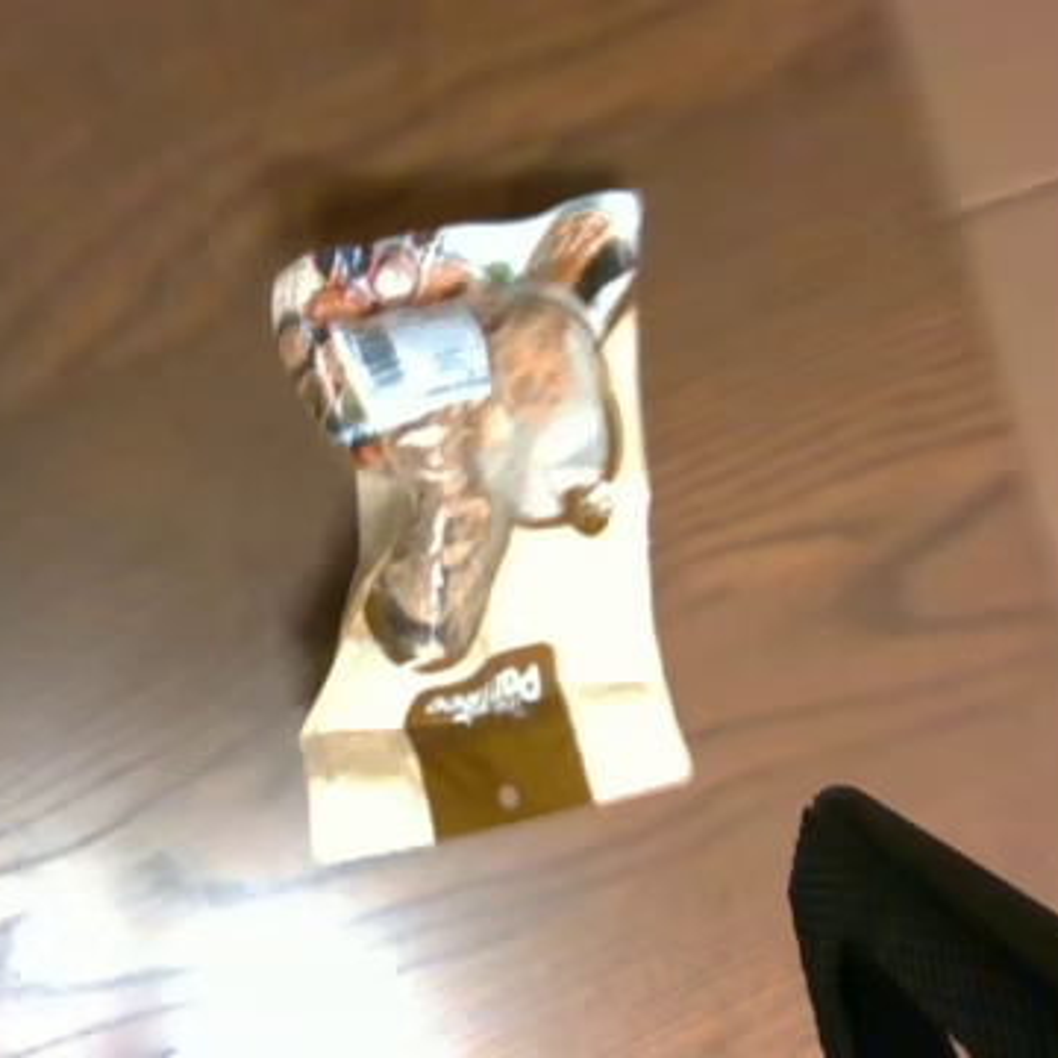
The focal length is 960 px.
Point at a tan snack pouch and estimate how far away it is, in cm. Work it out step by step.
Position in the image: (492, 721)
Endpoints: (449, 226), (502, 824)
Apparent size = sqrt((502 - 449)**2 + (824 - 226)**2) = 600 px
Real size ~ 21.8 cm
Depth = focal length * real size / apparent size = 960 * 21.8 / 600 = 34.9 cm
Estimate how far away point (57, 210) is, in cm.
34.3
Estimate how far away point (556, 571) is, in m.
0.375
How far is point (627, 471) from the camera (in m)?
0.376
